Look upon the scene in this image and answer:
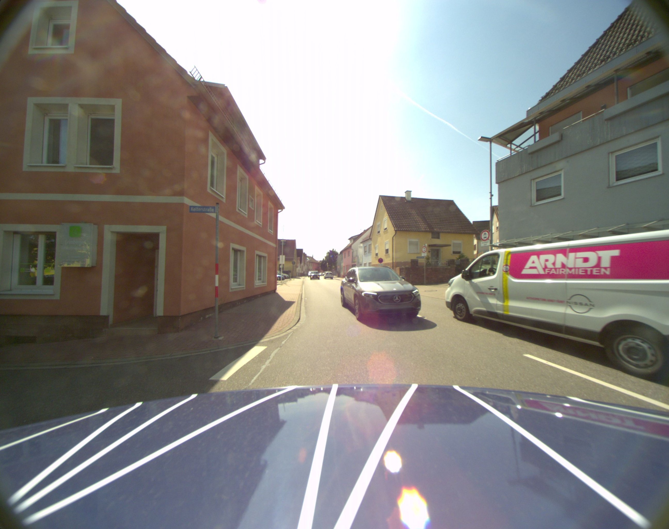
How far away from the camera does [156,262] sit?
16.1 ft

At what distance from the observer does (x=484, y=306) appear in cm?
559

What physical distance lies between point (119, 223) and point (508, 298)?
27.3ft

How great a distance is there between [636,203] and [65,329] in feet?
53.4

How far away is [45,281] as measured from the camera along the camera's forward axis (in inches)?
192

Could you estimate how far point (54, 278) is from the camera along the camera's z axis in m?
4.89

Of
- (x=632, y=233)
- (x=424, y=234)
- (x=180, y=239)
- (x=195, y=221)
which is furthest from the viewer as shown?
(x=424, y=234)

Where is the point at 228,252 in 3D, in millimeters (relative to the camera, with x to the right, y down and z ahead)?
(-3859, -536, 8442)

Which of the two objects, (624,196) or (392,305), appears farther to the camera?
(624,196)

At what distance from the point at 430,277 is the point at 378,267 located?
947 centimetres

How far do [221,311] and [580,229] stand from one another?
13.8 meters

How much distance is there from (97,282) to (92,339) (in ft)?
4.12

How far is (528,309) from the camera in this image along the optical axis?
4563mm

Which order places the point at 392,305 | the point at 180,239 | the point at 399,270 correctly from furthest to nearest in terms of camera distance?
the point at 399,270, the point at 392,305, the point at 180,239

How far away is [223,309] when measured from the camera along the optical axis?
26.2 feet

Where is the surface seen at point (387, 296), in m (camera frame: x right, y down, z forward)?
(1.56, 0.89, 7.18)

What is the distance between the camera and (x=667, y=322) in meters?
2.83

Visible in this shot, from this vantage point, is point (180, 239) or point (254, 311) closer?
point (180, 239)

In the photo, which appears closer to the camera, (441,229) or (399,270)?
(399,270)

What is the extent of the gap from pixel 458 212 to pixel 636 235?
20648 millimetres

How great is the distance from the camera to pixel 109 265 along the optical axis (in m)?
5.58

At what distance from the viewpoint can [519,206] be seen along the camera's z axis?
37.4ft

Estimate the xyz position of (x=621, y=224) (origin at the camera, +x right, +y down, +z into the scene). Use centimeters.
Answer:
(993, -149, 817)
